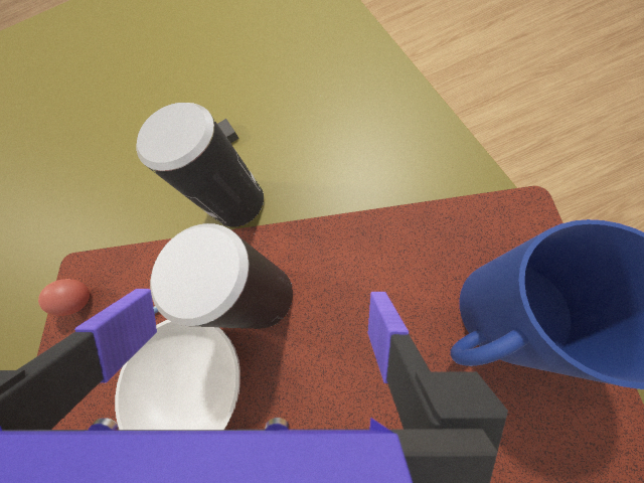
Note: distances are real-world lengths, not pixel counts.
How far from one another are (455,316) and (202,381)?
249 millimetres

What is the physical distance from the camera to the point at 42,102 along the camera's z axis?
1.445 ft

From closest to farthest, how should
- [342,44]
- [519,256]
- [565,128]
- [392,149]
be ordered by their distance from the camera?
[519,256] → [392,149] → [342,44] → [565,128]

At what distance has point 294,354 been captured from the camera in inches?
9.98

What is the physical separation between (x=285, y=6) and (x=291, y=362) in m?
0.54

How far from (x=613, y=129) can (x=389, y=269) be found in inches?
48.82

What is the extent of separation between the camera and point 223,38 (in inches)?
16.82

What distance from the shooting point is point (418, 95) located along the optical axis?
335 millimetres

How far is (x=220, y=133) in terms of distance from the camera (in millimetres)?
218

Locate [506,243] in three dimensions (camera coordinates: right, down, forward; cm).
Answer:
(18.3, 0.1, 26.0)

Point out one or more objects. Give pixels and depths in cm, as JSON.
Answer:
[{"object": "block", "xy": [227, 130], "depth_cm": 34.4}, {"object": "bowl", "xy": [179, 380], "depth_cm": 25.7}, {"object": "can", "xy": [218, 282], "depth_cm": 15.8}, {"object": "ball", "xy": [63, 297], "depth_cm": 27.3}, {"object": "mug", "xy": [567, 302], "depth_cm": 23.1}]

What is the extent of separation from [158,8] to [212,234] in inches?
22.70

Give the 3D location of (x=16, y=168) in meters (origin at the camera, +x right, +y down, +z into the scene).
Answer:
(-0.461, -0.110, 0.396)

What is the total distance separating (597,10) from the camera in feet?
3.64

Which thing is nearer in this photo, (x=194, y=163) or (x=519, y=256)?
(x=519, y=256)

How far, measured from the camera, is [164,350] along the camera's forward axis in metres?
0.26

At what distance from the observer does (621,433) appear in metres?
0.20

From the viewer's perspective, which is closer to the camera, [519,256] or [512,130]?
[519,256]
